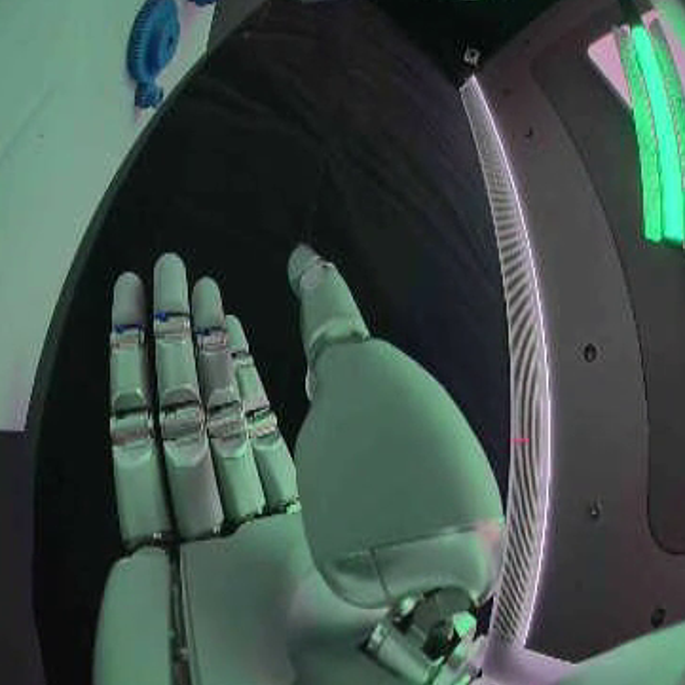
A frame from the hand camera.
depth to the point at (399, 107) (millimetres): 1171
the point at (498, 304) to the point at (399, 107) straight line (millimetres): 1006
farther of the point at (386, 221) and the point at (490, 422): point at (490, 422)
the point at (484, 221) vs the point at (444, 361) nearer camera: point at (444, 361)
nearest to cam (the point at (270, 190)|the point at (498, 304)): point at (270, 190)
